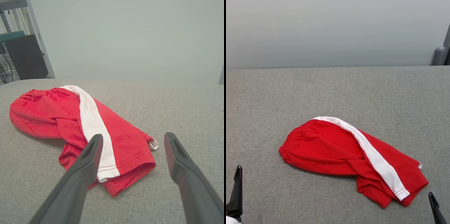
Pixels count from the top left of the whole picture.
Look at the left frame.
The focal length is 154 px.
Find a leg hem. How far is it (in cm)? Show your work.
Location: (131, 174)
Endpoints: (106, 189), (152, 156)
Span in the image = √((152 − 106)² + (189 − 156)²) = 57 px
Physical span ≈ 7.1 cm
Distance from the camera = focal length × physical span ÷ span in the image = 154 × 7.1 ÷ 57 = 19.2 cm
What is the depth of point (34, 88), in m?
0.508
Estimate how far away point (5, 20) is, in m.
1.437
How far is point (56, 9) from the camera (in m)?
0.747
